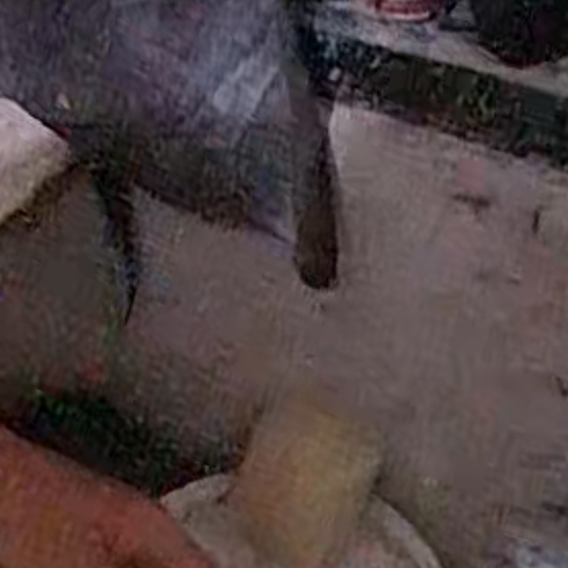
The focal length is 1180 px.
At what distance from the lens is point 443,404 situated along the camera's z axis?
0.946m

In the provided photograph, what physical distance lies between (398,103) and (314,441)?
31.3 cm

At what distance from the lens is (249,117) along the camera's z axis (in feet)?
2.560

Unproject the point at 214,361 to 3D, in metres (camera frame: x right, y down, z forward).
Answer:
(-0.052, 0.059, 0.903)

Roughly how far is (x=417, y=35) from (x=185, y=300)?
276 mm

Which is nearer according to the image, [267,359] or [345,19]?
[345,19]

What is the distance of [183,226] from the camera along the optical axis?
2.757 ft

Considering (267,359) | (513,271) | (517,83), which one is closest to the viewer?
(517,83)

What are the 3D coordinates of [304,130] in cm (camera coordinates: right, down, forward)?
(1.3, -10.2, 77.7)

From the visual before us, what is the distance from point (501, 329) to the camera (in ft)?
2.744

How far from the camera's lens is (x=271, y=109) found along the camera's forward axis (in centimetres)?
77.2

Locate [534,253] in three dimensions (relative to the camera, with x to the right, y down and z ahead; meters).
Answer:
(0.161, -0.020, 0.749)

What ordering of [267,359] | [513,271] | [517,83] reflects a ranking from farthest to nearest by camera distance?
[267,359]
[513,271]
[517,83]

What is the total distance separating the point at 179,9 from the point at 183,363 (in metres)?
0.284

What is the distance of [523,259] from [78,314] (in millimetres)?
324

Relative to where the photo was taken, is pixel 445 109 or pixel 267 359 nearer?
pixel 445 109

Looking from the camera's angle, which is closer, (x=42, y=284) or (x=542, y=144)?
(x=542, y=144)

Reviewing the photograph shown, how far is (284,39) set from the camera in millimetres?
738

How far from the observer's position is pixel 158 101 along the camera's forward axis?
0.785 metres

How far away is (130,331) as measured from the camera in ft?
2.884

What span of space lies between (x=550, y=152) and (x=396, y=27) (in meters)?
0.122

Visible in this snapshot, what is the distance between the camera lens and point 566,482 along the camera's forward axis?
0.926 meters

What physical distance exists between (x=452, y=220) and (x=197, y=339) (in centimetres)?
22.9
